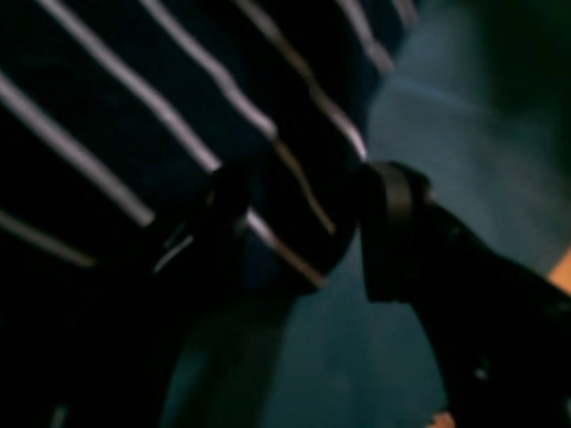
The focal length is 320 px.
[request] Range to the spot at pixel x=324, y=368 in mm? Number only.
[reply] 150
[request] Depth reading at the spot at pixel x=213, y=327 in mm? Number only.
[reply] 139
[request] Please report the distance between the lens and the spot at pixel x=199, y=24. (in mm) Number only.
[reply] 132
[request] In this picture, how far from the camera is the spot at pixel x=441, y=197 in mm? Number only.
[reply] 166
[request] Distance of the spot at pixel x=364, y=363 from the lens in mm? Number only.
[reply] 155
[request] How far away does the spot at pixel x=447, y=123 sit from the point where this was shot in mm? Number only.
[reply] 167
[request] Where along the depth axis is the spot at pixel x=382, y=329, counting from the camera in mm? Number only.
[reply] 157
